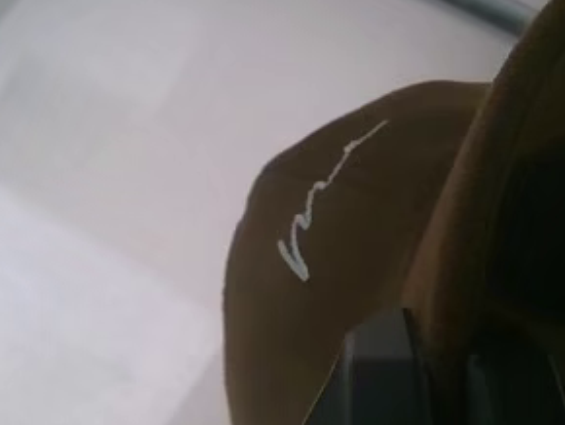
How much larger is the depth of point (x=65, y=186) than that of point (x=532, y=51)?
710 mm.
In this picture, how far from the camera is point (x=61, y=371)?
713 mm.
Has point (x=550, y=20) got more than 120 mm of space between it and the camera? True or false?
False.
